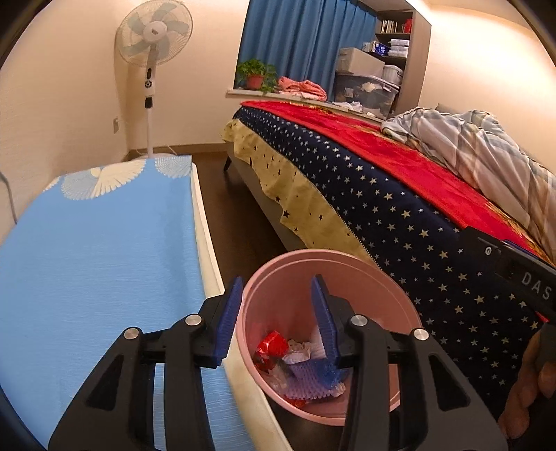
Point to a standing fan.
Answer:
[153,52]

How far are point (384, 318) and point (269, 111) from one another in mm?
711

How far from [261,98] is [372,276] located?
1.563 m

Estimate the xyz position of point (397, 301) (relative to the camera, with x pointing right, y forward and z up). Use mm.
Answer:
(183, 277, -115)

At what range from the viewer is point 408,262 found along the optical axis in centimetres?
26.5

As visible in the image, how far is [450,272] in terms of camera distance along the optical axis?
0.204 meters

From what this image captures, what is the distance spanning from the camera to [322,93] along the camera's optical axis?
5.231ft

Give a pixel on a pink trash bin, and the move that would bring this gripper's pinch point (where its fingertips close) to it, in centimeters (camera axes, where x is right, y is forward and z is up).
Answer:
(278, 274), offset (0.1, 16.4, -3.2)

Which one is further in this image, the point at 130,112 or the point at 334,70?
the point at 334,70

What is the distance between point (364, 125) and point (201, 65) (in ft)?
3.730

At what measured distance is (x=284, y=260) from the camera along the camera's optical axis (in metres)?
0.297

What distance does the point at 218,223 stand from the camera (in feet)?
3.021

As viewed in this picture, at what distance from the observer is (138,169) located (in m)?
0.435

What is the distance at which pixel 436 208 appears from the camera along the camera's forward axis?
0.235 metres

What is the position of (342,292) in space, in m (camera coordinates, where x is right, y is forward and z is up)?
(0.109, 0.338, -0.112)

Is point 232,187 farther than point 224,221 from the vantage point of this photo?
Yes

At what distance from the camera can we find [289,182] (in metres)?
0.529

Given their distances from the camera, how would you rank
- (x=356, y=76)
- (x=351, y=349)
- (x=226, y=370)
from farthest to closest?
(x=356, y=76)
(x=226, y=370)
(x=351, y=349)

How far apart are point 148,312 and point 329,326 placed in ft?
0.650

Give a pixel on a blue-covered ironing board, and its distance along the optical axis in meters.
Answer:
(97, 250), 0.230 meters
